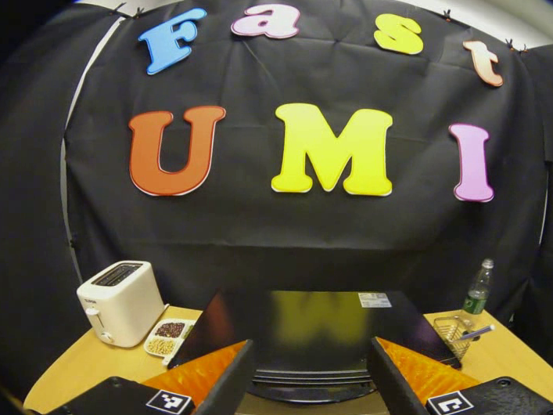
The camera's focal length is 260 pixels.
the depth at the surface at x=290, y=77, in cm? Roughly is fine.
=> 69 cm from the camera.
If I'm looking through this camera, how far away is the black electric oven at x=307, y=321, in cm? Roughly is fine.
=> 30 cm.
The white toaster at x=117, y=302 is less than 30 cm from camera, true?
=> no
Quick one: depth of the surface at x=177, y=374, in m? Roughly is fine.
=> The surface at x=177, y=374 sits about 0.09 m away.
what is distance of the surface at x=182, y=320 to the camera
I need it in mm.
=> 560 mm, roughly.
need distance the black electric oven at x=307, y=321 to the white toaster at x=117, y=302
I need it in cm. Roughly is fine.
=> Roughly 40 cm in a straight line.
